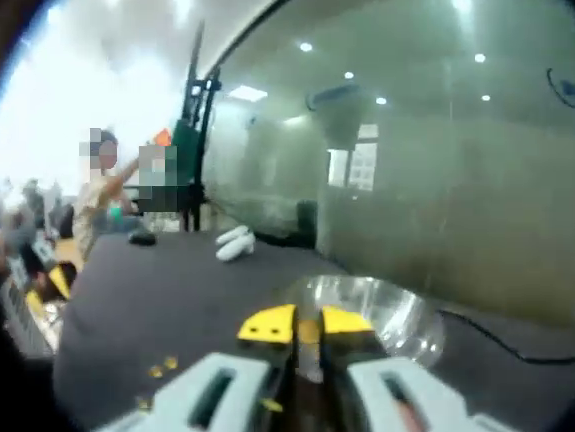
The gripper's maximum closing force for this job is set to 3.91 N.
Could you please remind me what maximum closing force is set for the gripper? The gripper's maximum closing force is set to 3.91 N.
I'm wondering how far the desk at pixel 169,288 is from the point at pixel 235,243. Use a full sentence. distance from the point at pixel 235,243 to the desk at pixel 169,288 is roughly 23.9 centimetres
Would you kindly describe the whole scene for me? A gripper with yellow-marked jaws reaches over a dark table that holds a shiny bowl, a pair of white objects and a few small yellow pieces. A large glass panel reflecting ceiling lights stands behind the table. On the left, a person is holding up something orange in a bright room with more people in the background.
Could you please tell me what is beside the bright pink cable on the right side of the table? The cable on the right side of the table is actually black rather than pink, and a clear, shiny bowl is beside it.
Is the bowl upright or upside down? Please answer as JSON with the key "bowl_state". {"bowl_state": "upright"}
